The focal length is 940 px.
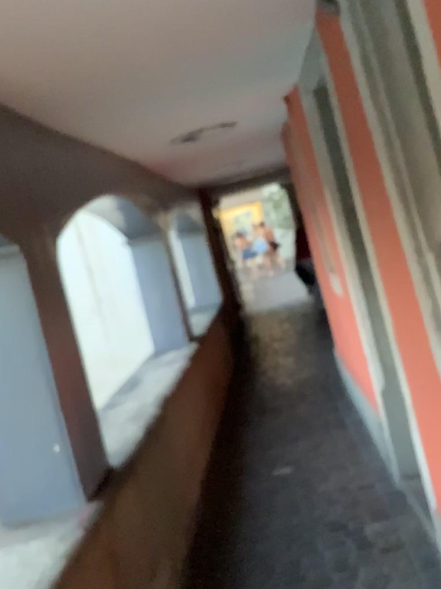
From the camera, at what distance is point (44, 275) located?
3.16 m

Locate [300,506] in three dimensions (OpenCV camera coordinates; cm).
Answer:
(38, 101, 445)

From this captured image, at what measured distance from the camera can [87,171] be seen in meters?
4.44

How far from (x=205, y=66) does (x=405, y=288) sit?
1277 mm

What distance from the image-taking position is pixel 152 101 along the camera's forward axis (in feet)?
12.7

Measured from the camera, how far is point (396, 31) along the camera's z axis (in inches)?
80.2

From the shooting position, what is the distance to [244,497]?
4734 mm

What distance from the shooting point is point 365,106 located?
2.48 meters

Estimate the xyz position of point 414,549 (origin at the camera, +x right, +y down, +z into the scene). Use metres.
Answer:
(0.76, 1.00, 3.65)

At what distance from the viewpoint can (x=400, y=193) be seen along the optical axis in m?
2.42

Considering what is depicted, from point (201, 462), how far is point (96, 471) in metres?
1.62

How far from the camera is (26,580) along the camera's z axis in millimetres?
2417

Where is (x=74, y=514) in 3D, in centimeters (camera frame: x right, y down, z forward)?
(-46, 69, 299)

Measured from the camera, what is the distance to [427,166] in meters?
2.17
